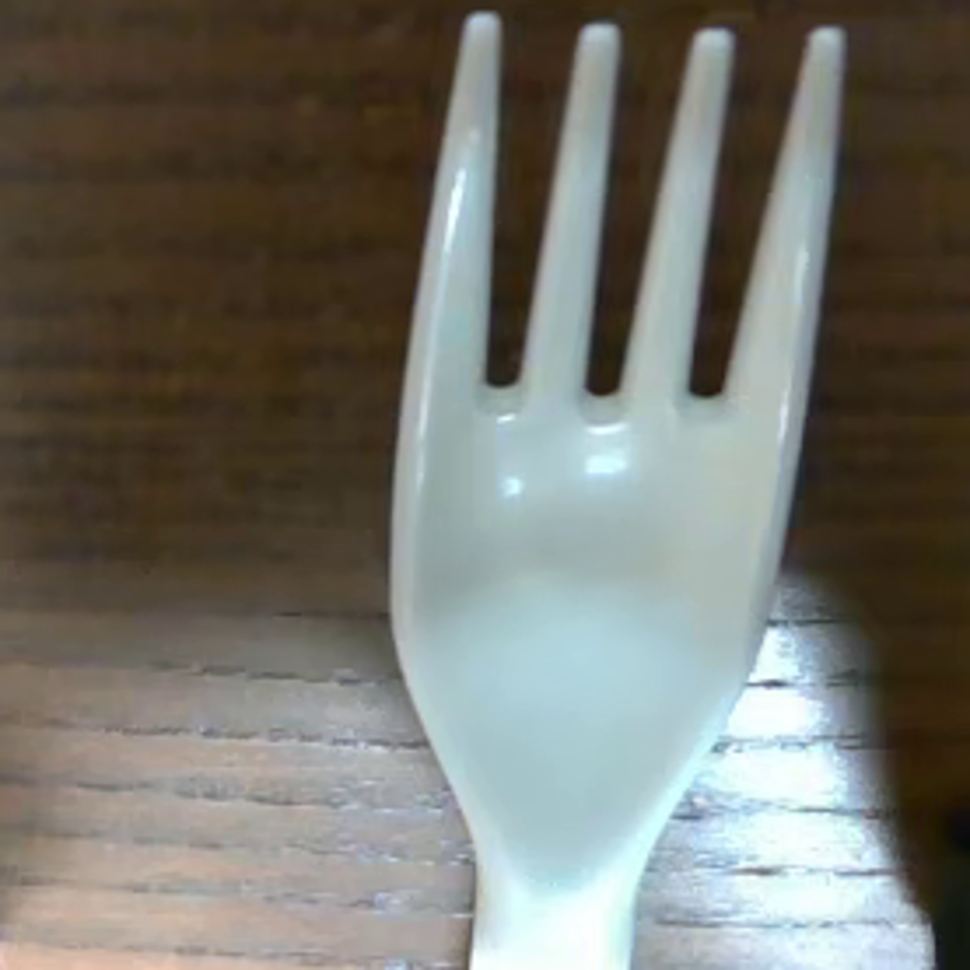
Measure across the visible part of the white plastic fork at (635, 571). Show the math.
Real span ≈ 2.7 cm
Edge pixels: (394, 538), (773, 590)
Span in the image = √((773 - 394)² + (590 - 538)²) = 383 px
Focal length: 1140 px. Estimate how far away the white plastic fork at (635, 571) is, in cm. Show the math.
Depth = focal length · real span / span in the image = 1140 · 2.7 / 383 = 8.0 cm
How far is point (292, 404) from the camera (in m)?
0.077
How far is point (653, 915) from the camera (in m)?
0.099
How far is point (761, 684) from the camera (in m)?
0.087
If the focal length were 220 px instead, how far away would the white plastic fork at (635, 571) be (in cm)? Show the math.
Depth = focal length · real span / span in the image = 220 · 2.7 / 383 = 1.6 cm
